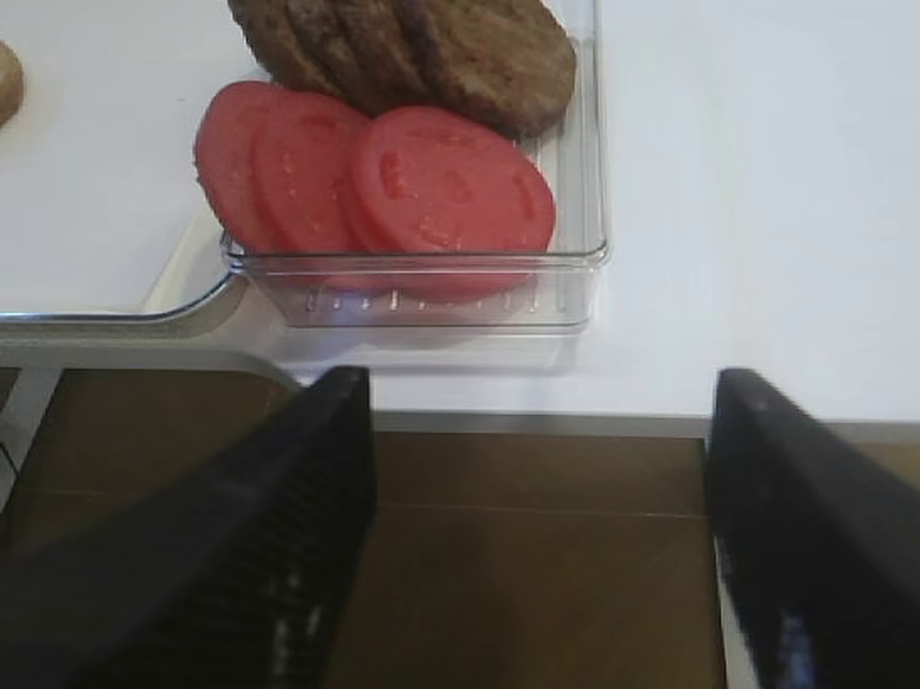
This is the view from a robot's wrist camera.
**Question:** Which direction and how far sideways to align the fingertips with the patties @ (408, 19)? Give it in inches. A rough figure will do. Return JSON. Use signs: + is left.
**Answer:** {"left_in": 2}

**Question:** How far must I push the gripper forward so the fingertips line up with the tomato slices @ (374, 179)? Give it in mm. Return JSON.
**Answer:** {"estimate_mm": 187}

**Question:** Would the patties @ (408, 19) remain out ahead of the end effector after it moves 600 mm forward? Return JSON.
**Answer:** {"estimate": false}

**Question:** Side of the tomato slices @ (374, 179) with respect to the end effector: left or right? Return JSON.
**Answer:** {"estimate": "left"}

